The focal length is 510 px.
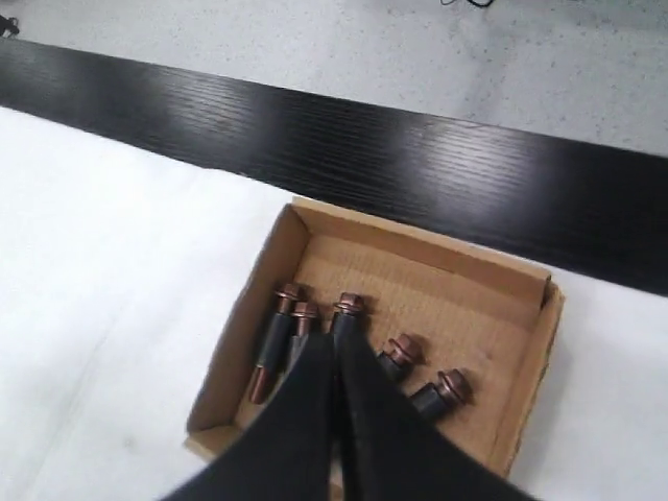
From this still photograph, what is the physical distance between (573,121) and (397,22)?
0.532 meters

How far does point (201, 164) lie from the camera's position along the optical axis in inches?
16.18

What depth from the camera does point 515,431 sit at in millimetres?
245

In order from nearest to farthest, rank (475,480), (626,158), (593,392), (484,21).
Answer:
1. (475,480)
2. (593,392)
3. (626,158)
4. (484,21)

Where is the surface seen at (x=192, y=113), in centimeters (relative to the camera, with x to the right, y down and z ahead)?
(-12.1, -9.6, 43.3)

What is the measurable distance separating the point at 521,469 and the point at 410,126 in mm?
220

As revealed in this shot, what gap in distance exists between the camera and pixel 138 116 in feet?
1.491

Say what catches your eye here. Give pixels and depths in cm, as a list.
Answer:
- box (459, 287): 30.8 cm

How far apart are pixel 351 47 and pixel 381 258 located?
1.170 meters

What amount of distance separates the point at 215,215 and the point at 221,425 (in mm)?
152

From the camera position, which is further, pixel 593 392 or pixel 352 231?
pixel 352 231

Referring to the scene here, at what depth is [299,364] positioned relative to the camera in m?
0.098

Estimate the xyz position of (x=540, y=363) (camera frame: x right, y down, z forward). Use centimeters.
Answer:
(9.8, 6.6, 24.8)

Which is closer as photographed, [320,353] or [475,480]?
[475,480]

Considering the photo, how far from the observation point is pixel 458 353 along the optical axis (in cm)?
29.8

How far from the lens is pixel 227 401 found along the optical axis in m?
0.312

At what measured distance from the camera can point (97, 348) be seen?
0.387 metres

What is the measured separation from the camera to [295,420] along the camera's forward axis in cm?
7.9
